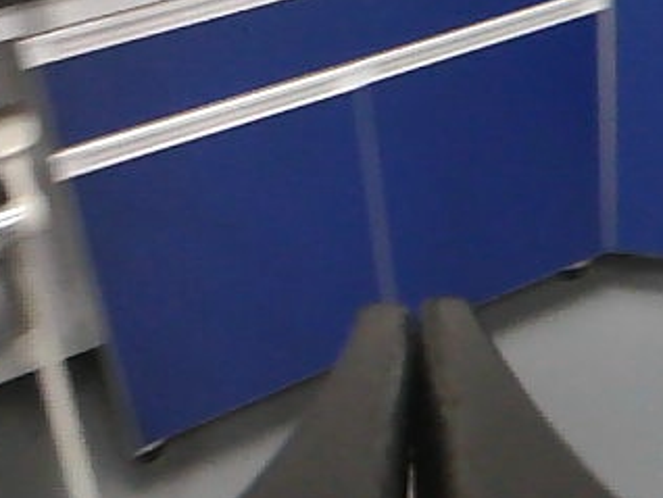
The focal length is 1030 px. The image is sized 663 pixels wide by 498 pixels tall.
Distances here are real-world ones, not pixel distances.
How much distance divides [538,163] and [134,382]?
64.1cm

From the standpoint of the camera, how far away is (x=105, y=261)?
4.313 feet

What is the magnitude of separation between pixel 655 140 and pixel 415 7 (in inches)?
18.29

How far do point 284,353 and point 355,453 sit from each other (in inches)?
55.53

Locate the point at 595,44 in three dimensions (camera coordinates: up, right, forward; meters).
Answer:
(0.293, 0.380, 1.441)

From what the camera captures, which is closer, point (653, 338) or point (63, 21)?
point (63, 21)

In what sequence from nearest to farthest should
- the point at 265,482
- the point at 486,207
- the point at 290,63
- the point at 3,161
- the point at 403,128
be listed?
1. the point at 265,482
2. the point at 3,161
3. the point at 290,63
4. the point at 403,128
5. the point at 486,207

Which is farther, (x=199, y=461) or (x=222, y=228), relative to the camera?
(x=199, y=461)

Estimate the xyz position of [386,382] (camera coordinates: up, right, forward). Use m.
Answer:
(-0.012, 0.005, 0.098)

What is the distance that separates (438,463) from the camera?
3.60 inches

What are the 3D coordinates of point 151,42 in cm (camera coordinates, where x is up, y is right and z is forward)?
(24.1, -21.1, 120.2)

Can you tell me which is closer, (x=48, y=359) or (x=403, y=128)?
(x=48, y=359)

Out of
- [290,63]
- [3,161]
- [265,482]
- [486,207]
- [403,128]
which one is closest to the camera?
[265,482]

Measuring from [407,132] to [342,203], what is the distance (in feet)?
0.428

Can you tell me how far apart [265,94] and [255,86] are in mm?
19

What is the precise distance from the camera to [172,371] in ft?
4.707

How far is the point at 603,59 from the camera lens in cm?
146.1

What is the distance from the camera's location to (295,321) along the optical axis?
57.82 inches

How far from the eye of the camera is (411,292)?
4.998 ft

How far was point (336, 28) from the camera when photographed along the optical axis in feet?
4.186

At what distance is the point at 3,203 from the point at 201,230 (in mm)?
271

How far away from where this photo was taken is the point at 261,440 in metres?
1.562

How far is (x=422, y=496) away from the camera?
0.345 feet
